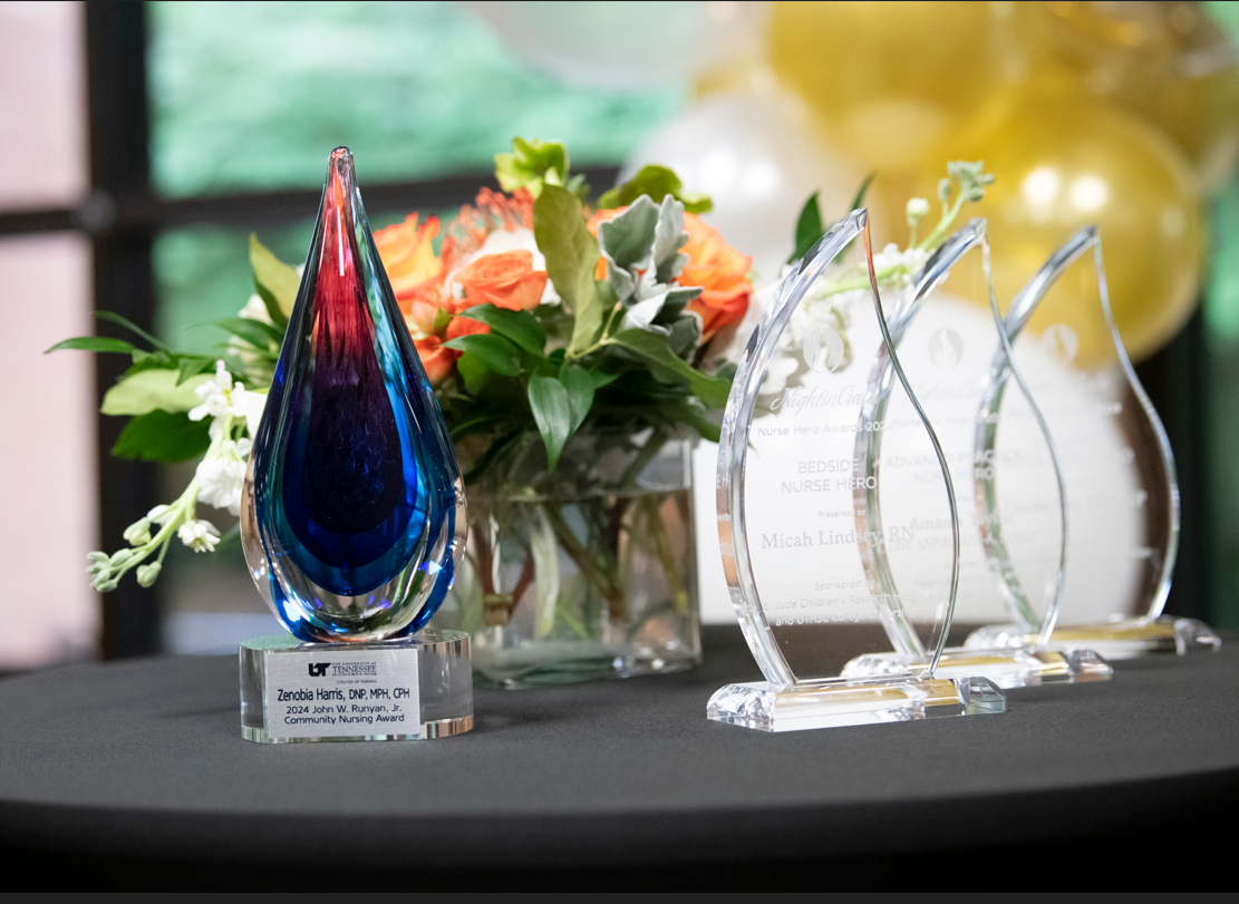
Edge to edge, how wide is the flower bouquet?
0.320 metres
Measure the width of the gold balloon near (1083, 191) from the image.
0.231 metres
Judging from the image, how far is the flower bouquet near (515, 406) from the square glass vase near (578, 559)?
0.086 metres
